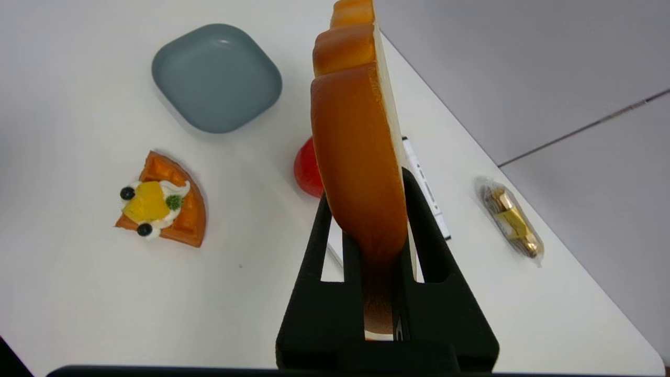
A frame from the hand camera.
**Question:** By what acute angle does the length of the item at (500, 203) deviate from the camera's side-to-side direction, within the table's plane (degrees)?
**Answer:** 60 degrees

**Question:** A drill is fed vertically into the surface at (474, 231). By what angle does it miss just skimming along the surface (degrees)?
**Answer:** 90 degrees

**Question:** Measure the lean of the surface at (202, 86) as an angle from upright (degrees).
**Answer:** 86 degrees

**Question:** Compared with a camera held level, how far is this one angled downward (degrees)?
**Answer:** 67 degrees

